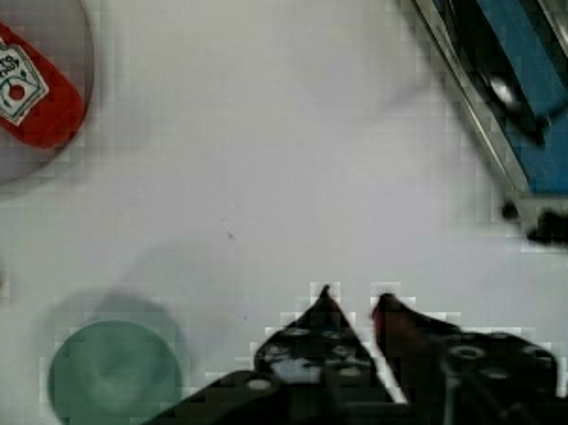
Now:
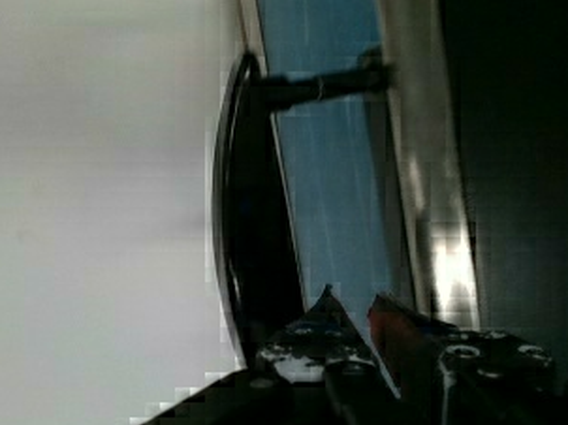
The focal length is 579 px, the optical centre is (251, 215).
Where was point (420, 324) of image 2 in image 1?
on the gripper
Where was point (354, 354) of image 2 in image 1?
on the gripper
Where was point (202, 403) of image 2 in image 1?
on the gripper
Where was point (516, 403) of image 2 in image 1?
on the gripper
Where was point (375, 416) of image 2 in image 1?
on the gripper
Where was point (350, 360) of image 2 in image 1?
on the gripper
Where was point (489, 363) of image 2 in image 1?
on the gripper
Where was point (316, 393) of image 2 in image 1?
on the gripper
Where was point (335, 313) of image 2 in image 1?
on the gripper
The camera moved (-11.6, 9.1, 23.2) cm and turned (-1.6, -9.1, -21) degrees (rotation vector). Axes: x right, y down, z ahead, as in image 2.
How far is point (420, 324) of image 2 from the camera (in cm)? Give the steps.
Match in image 1: it moves with the camera, so can't triangulate
Depth by eye ~ 14.5 cm
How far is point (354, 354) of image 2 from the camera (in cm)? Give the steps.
Match in image 1: it moves with the camera, so can't triangulate
Depth by eye ~ 12.3 cm
